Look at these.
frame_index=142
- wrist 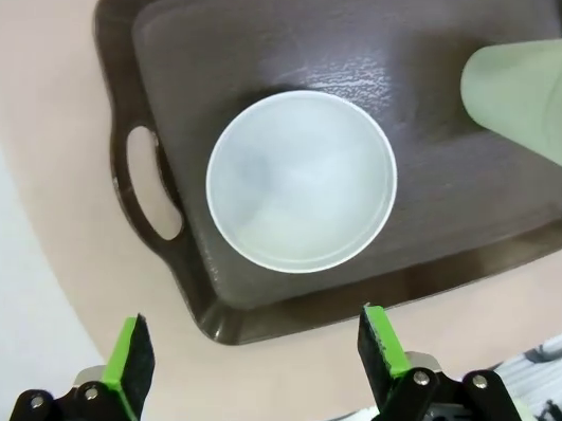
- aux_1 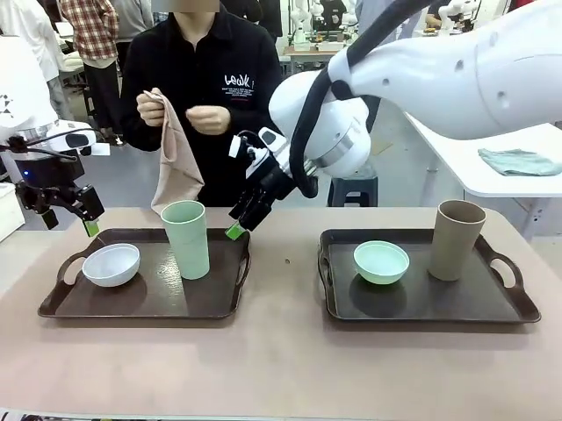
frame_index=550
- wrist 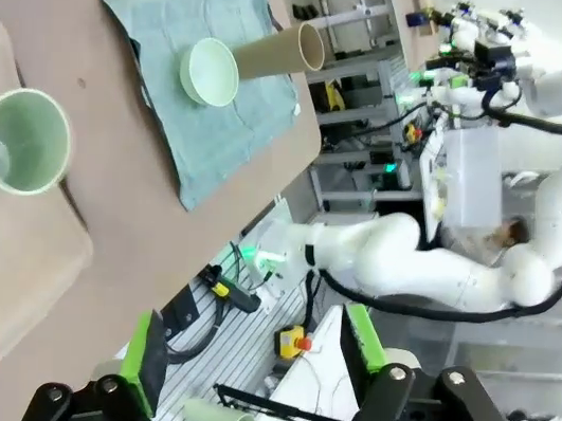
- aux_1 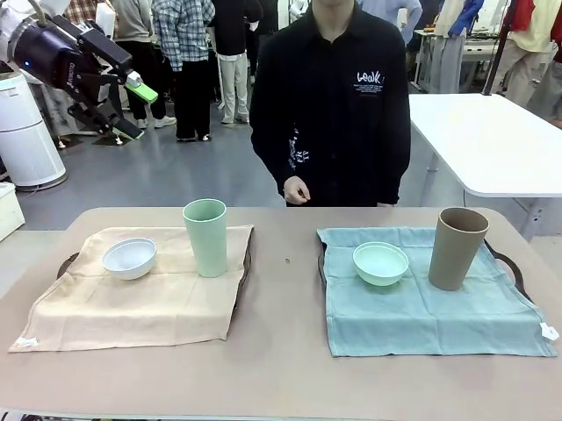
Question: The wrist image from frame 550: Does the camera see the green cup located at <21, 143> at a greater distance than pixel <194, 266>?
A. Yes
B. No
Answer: B. No

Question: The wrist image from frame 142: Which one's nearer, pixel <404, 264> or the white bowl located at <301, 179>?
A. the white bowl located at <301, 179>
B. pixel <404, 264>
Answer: A. the white bowl located at <301, 179>

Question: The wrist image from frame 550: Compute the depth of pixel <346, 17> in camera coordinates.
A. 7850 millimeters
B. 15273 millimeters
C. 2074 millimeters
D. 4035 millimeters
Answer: C. 2074 millimeters

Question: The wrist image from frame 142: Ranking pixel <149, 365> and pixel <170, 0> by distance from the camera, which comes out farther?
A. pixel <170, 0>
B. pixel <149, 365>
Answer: A. pixel <170, 0>

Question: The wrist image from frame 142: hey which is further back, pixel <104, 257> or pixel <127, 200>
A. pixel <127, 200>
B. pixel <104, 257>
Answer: B. pixel <104, 257>

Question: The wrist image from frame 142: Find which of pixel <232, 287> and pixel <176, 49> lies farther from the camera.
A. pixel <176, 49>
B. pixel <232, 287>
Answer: B. pixel <232, 287>

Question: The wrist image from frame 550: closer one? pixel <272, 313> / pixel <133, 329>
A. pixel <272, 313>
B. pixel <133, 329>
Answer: B. pixel <133, 329>

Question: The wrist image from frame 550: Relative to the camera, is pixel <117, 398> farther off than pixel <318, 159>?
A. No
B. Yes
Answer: A. No

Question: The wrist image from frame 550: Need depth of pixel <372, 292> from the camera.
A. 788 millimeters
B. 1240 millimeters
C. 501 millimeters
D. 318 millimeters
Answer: A. 788 millimeters

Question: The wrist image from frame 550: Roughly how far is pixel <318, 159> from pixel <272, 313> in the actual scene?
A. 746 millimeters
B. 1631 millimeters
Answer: B. 1631 millimeters

